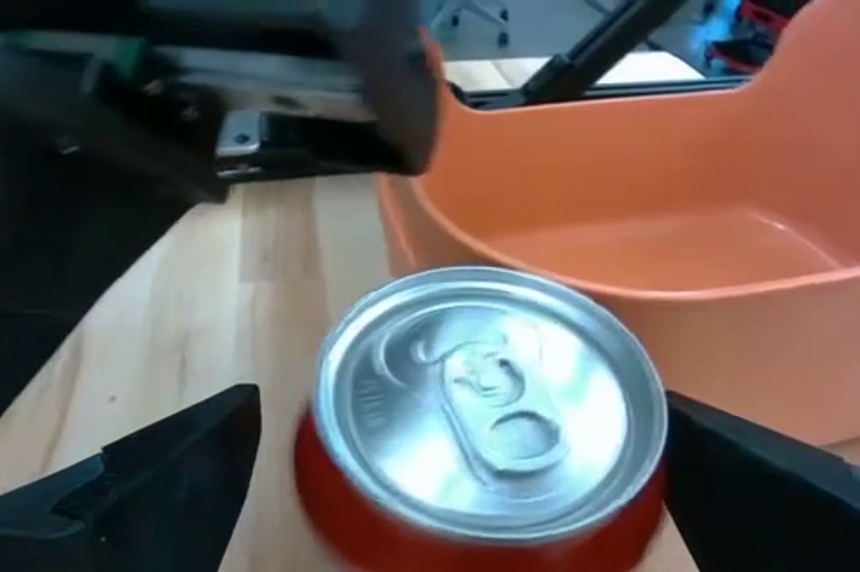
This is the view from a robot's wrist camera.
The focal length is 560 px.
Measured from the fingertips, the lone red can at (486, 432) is 1 in away.
